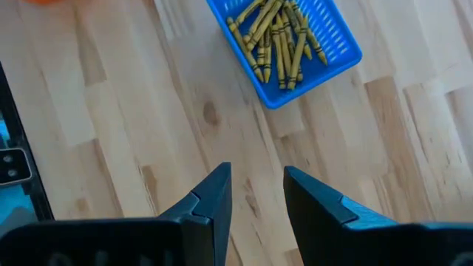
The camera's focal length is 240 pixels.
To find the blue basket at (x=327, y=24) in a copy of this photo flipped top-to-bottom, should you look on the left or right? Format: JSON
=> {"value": "right"}
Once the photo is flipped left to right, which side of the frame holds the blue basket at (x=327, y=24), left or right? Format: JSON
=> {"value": "left"}
